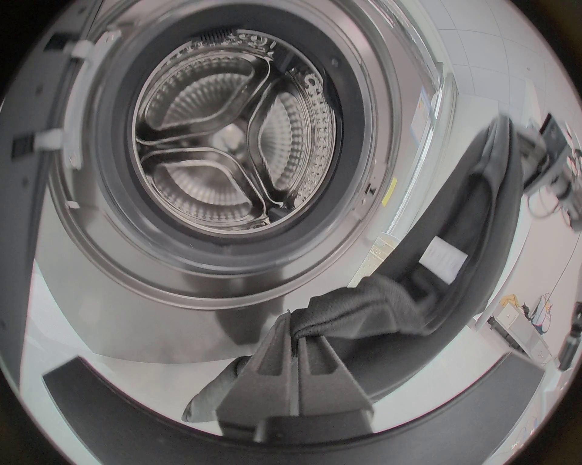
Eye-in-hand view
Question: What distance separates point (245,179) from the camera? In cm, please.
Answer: 42.4 centimetres

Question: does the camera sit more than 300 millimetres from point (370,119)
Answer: no

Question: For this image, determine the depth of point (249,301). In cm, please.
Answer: 23.0 centimetres

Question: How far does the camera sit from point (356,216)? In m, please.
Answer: 0.257 metres

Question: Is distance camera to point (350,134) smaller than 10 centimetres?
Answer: no

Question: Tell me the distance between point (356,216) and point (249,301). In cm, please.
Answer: 22.5 centimetres

